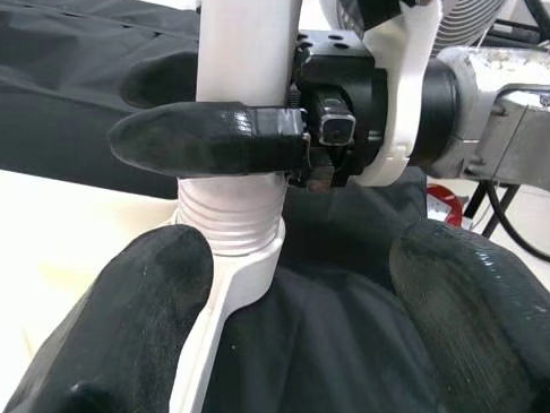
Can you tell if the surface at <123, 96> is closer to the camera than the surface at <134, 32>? Yep.
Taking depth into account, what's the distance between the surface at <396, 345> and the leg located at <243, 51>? 0.164 m.
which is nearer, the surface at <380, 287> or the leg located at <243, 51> The leg located at <243, 51>.
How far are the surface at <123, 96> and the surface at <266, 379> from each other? 0.148 m.
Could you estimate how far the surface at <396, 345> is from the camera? 0.234 m.
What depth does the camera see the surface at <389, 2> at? 0.152 m.
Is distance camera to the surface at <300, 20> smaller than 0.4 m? Yep.
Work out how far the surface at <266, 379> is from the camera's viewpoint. 0.206 m.
